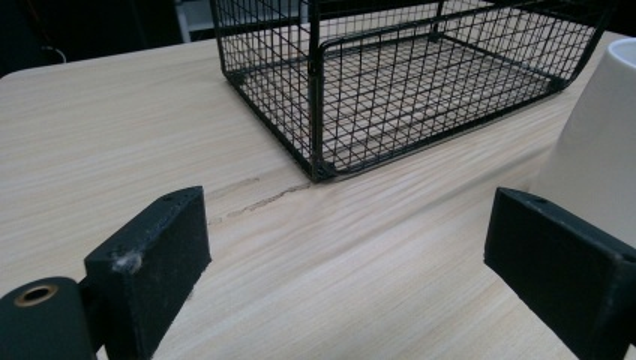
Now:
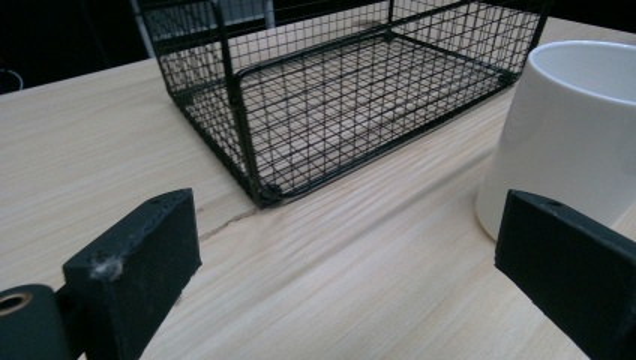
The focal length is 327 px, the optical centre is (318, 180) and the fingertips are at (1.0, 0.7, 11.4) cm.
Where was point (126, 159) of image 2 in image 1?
[183, 128]
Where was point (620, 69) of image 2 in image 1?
out of view
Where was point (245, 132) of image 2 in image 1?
[317, 103]
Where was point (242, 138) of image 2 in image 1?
[313, 109]
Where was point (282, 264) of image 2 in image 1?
[335, 235]
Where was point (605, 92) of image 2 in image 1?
out of view
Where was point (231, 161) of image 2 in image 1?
[285, 137]
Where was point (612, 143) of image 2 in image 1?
out of view
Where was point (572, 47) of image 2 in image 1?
out of view
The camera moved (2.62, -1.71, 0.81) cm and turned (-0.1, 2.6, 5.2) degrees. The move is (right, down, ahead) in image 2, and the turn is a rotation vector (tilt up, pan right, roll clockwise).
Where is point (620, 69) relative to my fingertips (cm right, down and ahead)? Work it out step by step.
Same point in image 1: out of view, so can't triangulate
Estimated depth: about 16.5 cm
Right of the camera: about 15.4 cm
Down from the camera: about -5.6 cm
From the fingertips = (right, down, depth) - fingertips = (15.4, -5.6, 16.5) - (1.0, 0.7, 11.4) = (14.4, -6.3, 5.1) cm
If I closed now, would that point be between the fingertips? no
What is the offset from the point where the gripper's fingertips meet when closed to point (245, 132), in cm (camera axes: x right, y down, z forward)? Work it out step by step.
Same point in image 1: (317, 103)
Lens distortion: small
Corrected for the turn = (317, 103) rotated by (0.1, -2.6, -5.2) degrees = (295, 103)
Disparity in x = 295 - 245 = 50 px
Pixels from centre = 295 - 318 = -23 px
Depth = (focal length * move right - pixels from centre * move ahead) / disparity = (327 * 2.62 - (-23) * 0.81) / 50 = (856.74 - (-18.63)) / 50 = 875.37 / 50 = 17.5 cm
Right of the camera = (x - centre x) * depth / focal length = (245 - 318) * 17.5 / 327 = -3.9 cm
Down from the camera = (y - centre y) * depth / focal length = (132 - 180) * 17.5 / 327 = -2.6 cm
From the fingertips = (right, down, depth) - fingertips = (-3.9, -2.6, 17.5) - (1.0, 0.7, 11.4) = (-4.9, -3.3, 6.1) cm
If I closed now, would that point be between the fingertips? no
